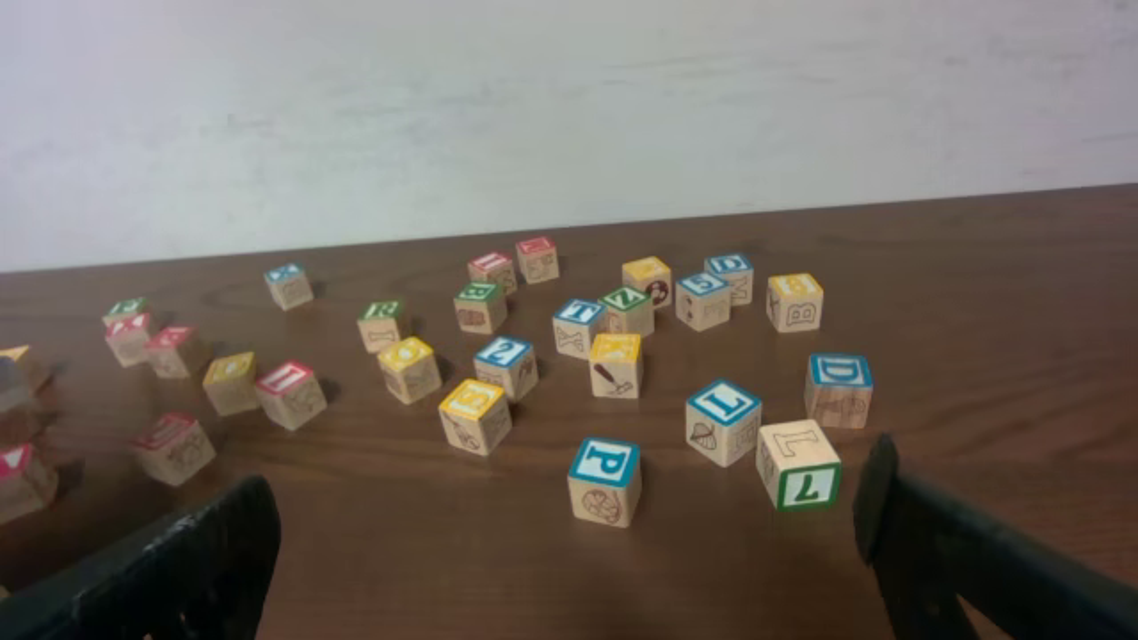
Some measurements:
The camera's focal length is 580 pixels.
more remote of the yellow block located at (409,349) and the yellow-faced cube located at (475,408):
The yellow block
